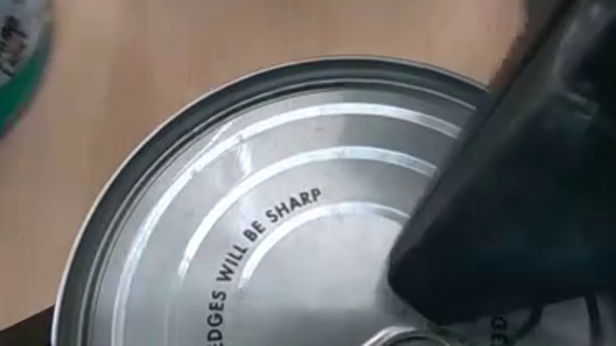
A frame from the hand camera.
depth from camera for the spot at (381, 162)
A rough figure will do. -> approximately 9 cm
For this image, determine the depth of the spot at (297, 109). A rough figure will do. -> approximately 9 cm
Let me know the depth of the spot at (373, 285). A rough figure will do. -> approximately 8 cm
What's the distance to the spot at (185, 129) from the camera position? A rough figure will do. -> approximately 9 cm
